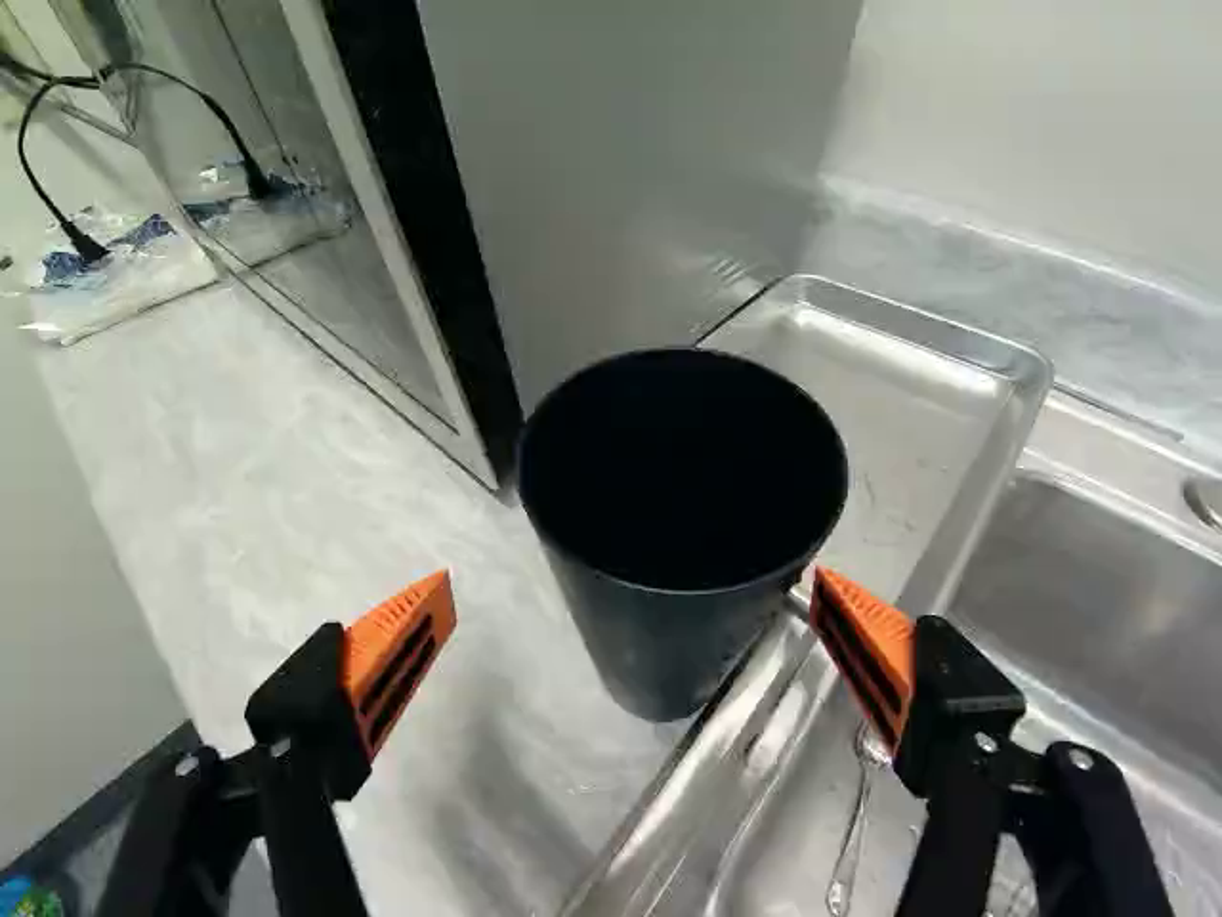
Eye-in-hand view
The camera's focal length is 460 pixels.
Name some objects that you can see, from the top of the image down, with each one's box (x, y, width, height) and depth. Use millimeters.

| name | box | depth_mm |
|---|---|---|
| metal baking tray | [561, 275, 491, 642] | 358 |
| black plastic bin | [519, 348, 329, 372] | 196 |
| stainless steel sink | [630, 395, 592, 522] | 339 |

